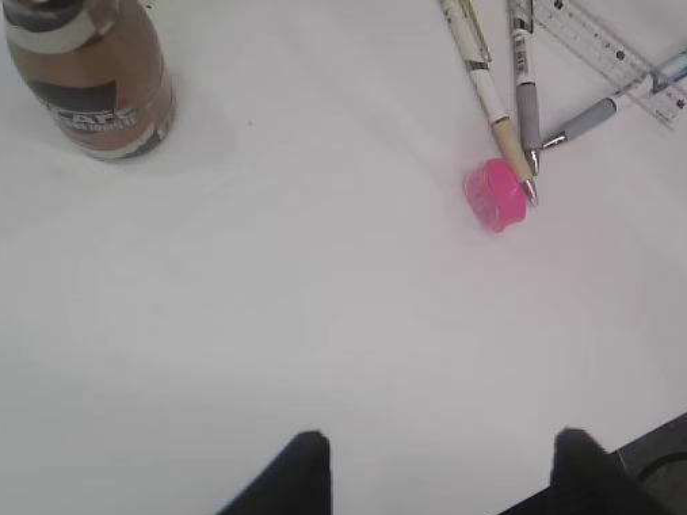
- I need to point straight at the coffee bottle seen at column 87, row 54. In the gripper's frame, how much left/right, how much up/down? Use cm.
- 13.2cm to the left and 6.9cm up
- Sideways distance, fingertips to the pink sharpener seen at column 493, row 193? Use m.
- 0.030m to the right
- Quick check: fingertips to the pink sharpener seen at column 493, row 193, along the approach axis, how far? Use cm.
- 26.0cm
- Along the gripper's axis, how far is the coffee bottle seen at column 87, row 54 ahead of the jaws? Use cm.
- 16.6cm
